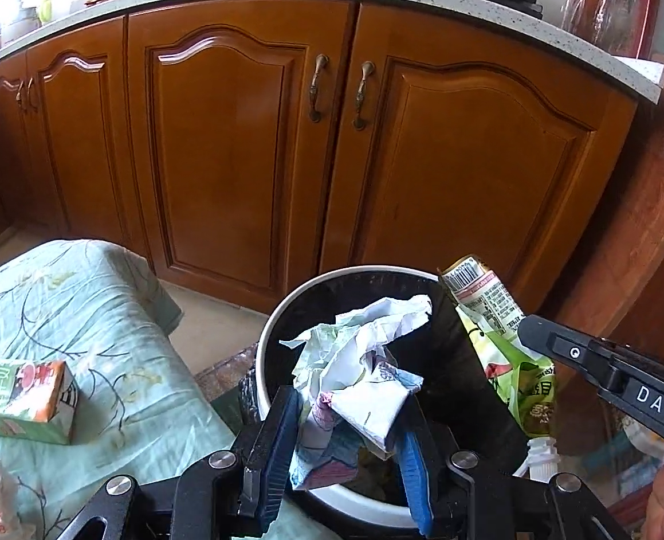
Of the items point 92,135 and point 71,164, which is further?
point 71,164

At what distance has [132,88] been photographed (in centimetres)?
54.9

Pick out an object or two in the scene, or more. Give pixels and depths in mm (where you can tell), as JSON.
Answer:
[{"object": "green juice carton", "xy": [24, 401]}, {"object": "white-rimmed black trash bin", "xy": [279, 324], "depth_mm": 225}, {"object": "pale green flowered cloth", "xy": [90, 318], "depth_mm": 228}]

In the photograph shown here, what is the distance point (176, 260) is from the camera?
803 mm

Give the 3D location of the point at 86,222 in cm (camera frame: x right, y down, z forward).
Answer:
(-69.7, -15.3, 82.5)

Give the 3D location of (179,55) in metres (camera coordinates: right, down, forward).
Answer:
(-0.265, -0.381, 0.494)

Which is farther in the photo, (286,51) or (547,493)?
(286,51)

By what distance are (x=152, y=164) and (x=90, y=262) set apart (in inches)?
17.71

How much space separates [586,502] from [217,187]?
27.05 inches

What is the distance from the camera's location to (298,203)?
2.006 ft

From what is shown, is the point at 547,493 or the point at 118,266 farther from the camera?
the point at 118,266

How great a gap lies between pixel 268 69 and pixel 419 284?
16.44 inches

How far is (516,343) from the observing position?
17.2 cm

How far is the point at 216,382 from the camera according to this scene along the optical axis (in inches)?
18.80

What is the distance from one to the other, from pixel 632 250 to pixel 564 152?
0.622 ft

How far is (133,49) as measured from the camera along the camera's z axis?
0.498 m

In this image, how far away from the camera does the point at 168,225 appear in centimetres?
74.0

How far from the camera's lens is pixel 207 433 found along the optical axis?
18.2cm
